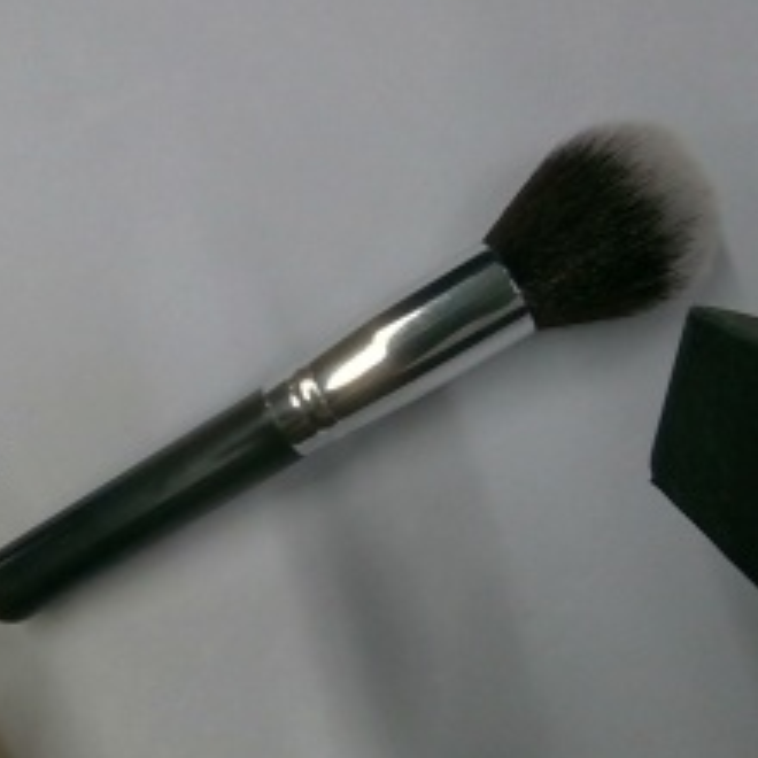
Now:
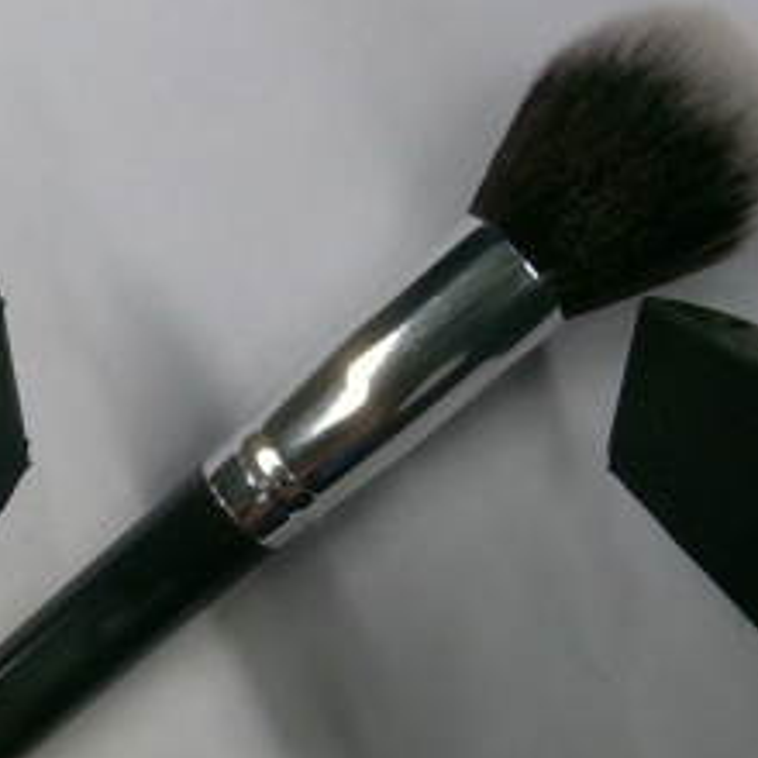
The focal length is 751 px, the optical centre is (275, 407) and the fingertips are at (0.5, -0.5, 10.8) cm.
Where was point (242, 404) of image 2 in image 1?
[296, 351]
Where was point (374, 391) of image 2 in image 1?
[394, 350]
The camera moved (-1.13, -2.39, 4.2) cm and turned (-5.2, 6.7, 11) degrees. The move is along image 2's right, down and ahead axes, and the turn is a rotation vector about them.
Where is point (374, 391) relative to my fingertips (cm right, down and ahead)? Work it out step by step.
In image 1: (394, 350)
Lens distortion: small
Corrected for the turn = (394, 350) rotated by (5.2, -6.7, -11) degrees = (287, 269)
Parallax in y = 269 - 391 = -122 px
Pixels from centre = 269 - 407 = -138 px
Depth = (focal length × move down - pixels from centre × move ahead) / parallax = (751 × (-2.39) - (-138) × 4.2) / (-122) = (-1794.89 - (-579.6)) / (-122) = -1215.29 / (-122) = 10.0 cm
Right of the camera = (x - centre x) × depth / focal length = (374 - 275) × 10.0 / 751 = 1.3 cm
Down from the camera = (y - centre y) × depth / focal length = (391 - 407) × 10.0 / 751 = -0.2 cm
From the fingertips = (right, down, depth) - fingertips = (1.3, -0.2, 10.0) - (0.5, -0.5, 10.8) = (0.8, 0.3, -0.8) cm
Between the fingers? yes
